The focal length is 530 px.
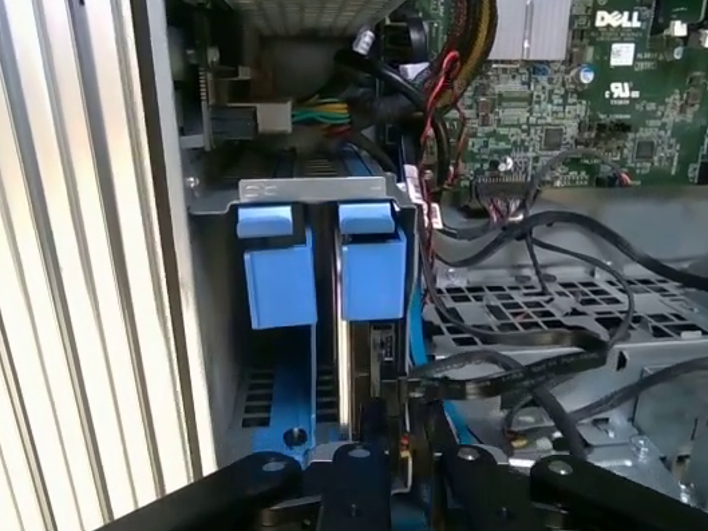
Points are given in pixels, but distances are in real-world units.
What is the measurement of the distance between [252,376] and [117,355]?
0.368 ft

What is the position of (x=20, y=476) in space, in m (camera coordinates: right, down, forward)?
(-0.217, 0.138, 0.345)

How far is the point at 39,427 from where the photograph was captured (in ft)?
1.105

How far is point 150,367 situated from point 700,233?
36.8 cm

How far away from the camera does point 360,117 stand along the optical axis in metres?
0.236

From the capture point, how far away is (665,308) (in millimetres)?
294

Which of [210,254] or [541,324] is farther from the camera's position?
[541,324]

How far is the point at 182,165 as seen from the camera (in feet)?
0.478

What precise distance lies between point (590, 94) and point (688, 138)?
72mm

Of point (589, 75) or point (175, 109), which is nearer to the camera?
point (175, 109)

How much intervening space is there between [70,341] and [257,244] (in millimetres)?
222

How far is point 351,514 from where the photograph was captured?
8.8 centimetres

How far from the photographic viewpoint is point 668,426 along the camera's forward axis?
244 mm

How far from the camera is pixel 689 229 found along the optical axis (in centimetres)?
34.5

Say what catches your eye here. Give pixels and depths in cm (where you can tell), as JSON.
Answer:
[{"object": "disk", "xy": [372, 280], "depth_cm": 16.8}, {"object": "perforated grey cage", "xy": [561, 305], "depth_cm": 30.3}, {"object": "black flat wire", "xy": [549, 368]}]

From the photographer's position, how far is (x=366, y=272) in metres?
0.167

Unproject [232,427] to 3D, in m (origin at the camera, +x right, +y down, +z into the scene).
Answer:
(-0.053, 0.071, 0.233)
